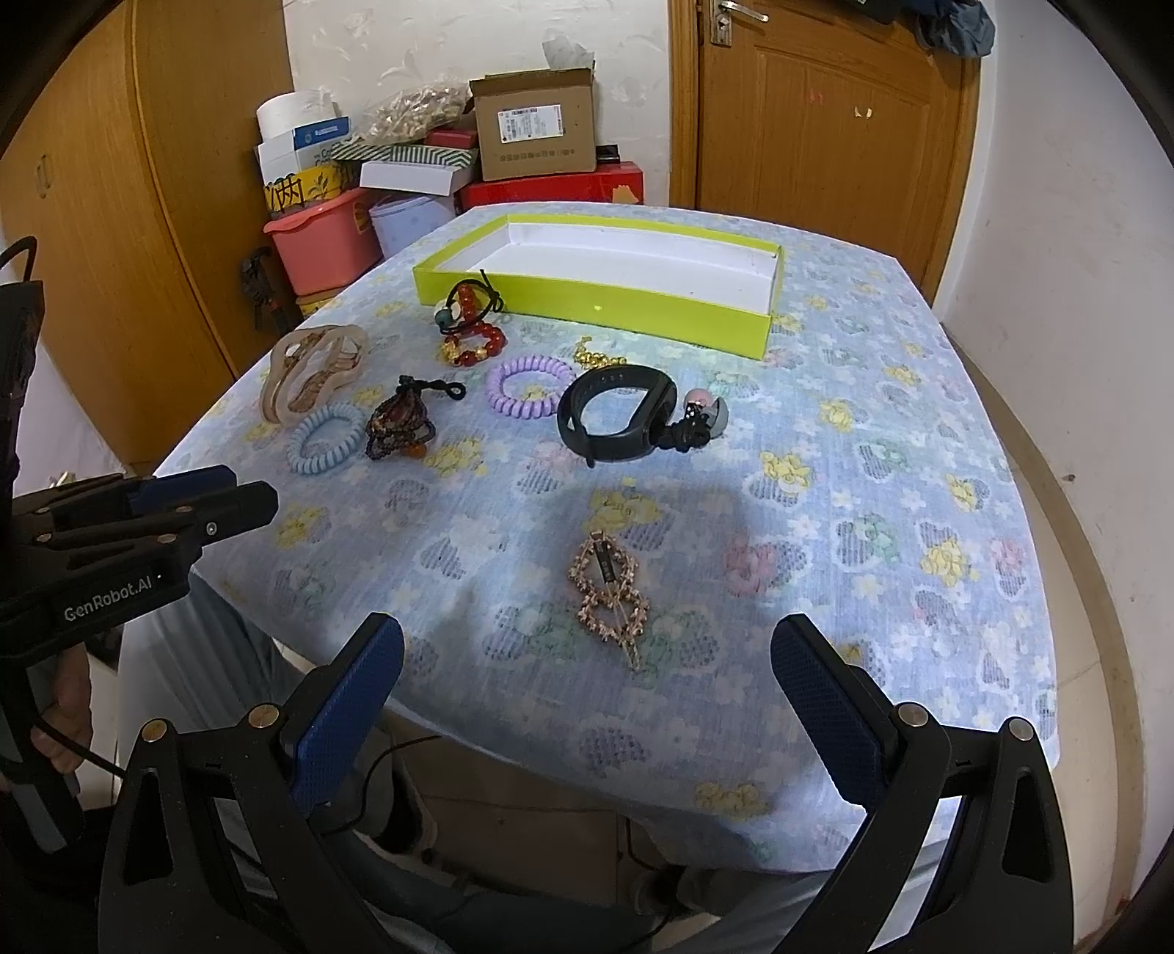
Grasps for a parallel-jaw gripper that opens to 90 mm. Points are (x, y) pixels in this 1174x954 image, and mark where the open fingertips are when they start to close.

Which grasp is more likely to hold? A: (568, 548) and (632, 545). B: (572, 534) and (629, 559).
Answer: A

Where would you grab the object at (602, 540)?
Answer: [[564, 563], [638, 558]]

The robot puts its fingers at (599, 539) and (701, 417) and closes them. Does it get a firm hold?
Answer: No

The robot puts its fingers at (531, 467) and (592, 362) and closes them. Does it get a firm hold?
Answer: No

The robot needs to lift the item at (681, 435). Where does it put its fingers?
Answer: [[585, 480], [681, 379]]

